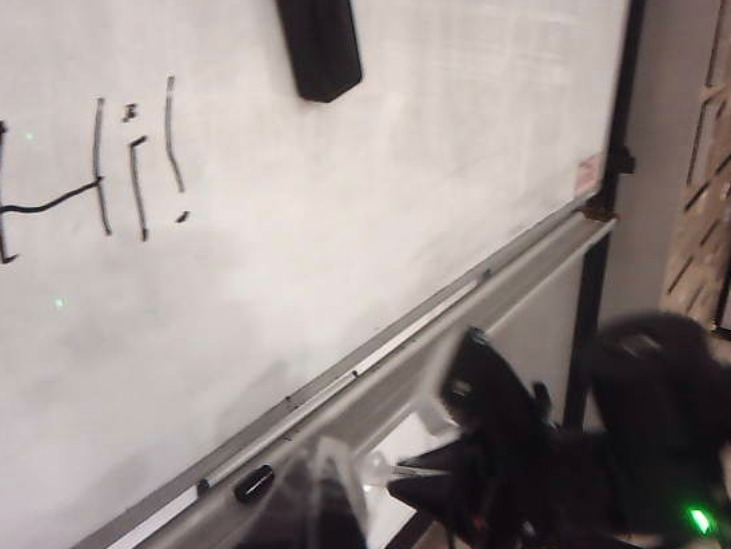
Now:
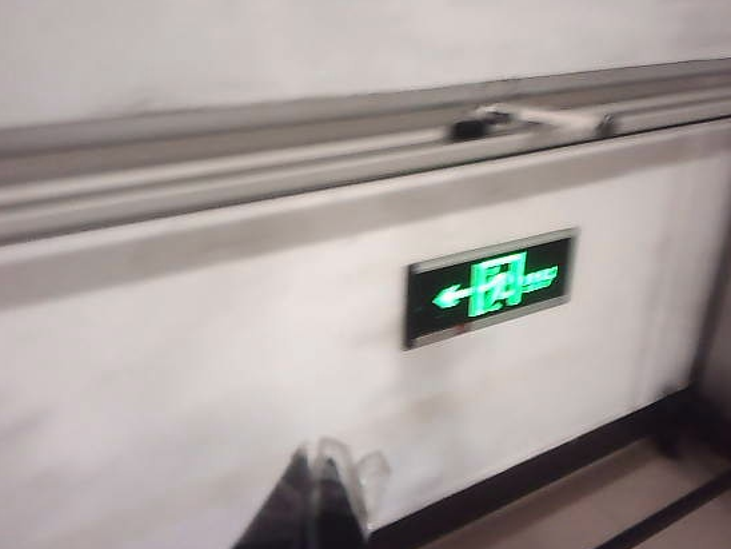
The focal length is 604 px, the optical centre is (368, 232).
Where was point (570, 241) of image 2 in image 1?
hidden
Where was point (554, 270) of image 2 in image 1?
hidden
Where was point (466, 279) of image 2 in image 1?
hidden
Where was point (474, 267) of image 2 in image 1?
hidden
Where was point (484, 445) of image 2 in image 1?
out of view
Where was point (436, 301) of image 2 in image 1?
hidden
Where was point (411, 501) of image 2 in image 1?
out of view
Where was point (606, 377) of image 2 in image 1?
hidden
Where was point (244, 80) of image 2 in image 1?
out of view
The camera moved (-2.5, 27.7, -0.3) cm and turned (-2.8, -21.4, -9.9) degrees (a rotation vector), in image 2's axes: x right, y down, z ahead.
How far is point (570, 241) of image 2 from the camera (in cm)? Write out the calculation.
Same point in image 1: hidden, so can't triangulate
Depth: about 107.1 cm
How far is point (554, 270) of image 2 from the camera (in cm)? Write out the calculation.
Same point in image 1: hidden, so can't triangulate
Depth: about 108.9 cm
